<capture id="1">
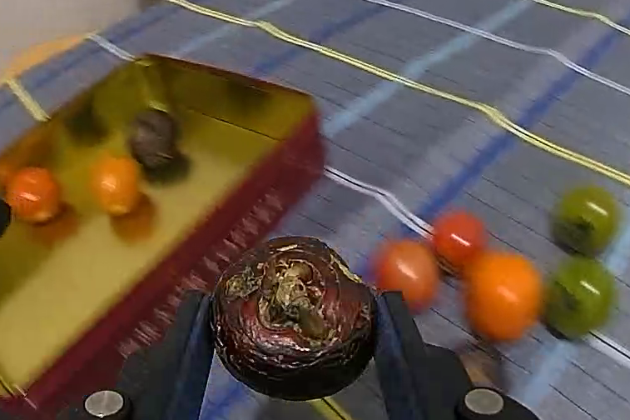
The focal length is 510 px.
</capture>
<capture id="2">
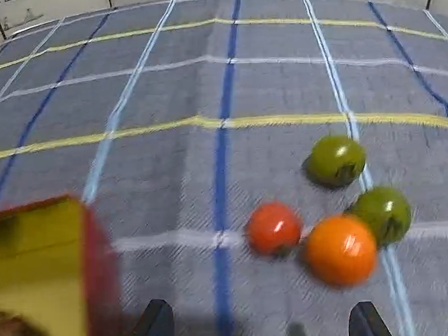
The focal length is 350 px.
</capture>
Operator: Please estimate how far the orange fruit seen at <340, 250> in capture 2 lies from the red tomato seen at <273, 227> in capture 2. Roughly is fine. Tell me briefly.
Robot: Straight line: 4 centimetres.
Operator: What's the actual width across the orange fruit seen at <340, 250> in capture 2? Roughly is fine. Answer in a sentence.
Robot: It measures about 4 centimetres.
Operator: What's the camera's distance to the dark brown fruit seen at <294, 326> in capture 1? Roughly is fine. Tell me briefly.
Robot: Roughly 10 centimetres.
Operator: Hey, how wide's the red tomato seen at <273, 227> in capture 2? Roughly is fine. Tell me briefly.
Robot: Close to 3 centimetres.
